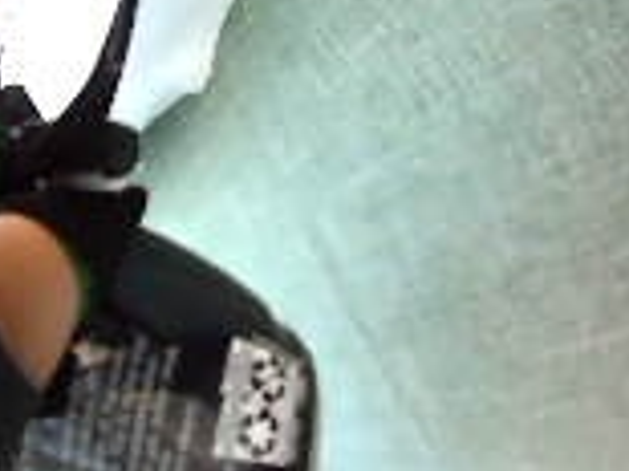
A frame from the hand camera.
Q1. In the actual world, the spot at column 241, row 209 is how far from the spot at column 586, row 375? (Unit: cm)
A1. Around 15.8 cm.

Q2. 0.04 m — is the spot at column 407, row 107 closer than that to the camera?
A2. No.

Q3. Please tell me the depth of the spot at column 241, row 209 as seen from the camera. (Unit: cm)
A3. Around 15.3 cm.

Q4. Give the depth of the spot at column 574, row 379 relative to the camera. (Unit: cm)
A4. Around 8.6 cm.

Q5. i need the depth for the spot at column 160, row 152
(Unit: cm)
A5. Around 17.9 cm.

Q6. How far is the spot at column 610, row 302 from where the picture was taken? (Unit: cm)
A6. Around 7.3 cm.

